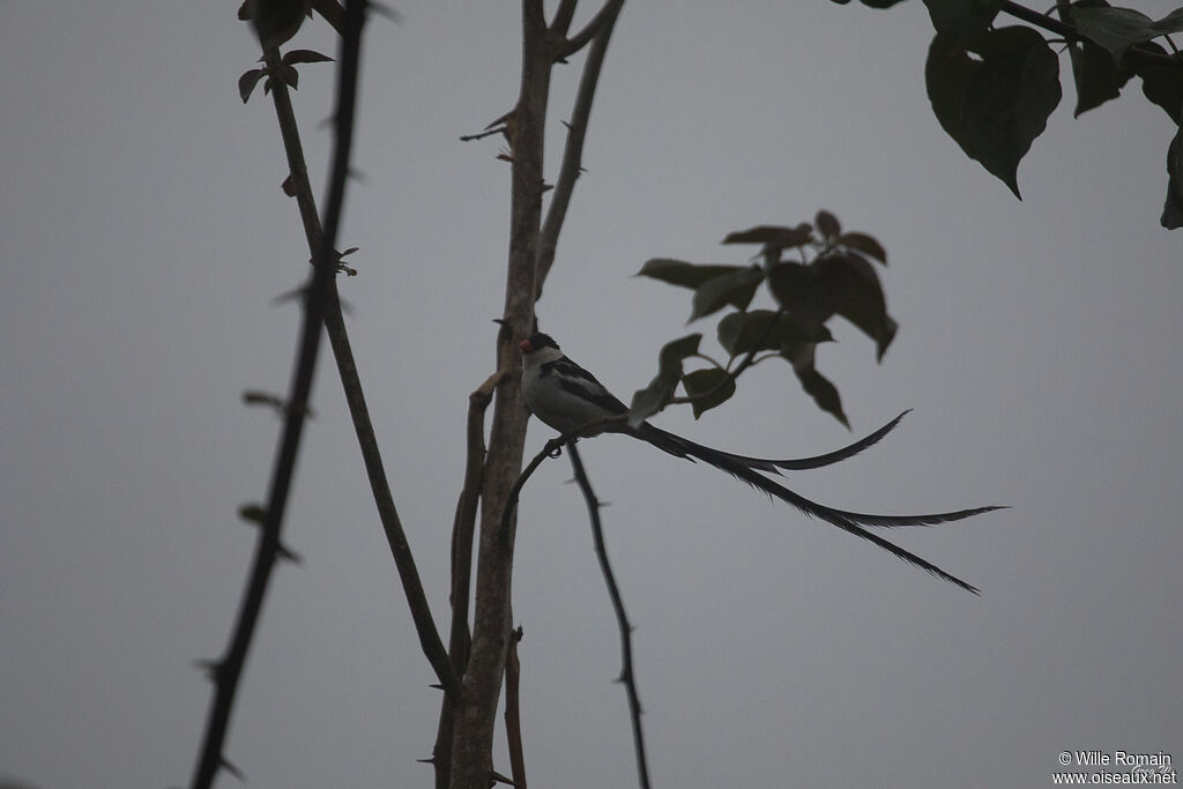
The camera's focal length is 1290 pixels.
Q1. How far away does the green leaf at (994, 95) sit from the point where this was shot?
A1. Approximately 623mm.

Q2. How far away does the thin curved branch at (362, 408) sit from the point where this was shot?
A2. Approximately 672mm.

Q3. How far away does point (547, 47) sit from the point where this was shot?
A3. Approximately 802mm.

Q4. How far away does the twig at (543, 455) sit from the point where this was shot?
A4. Approximately 721mm.

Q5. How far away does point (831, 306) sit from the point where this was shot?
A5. Approximately 443mm.

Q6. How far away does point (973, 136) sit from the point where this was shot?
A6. Approximately 617mm.

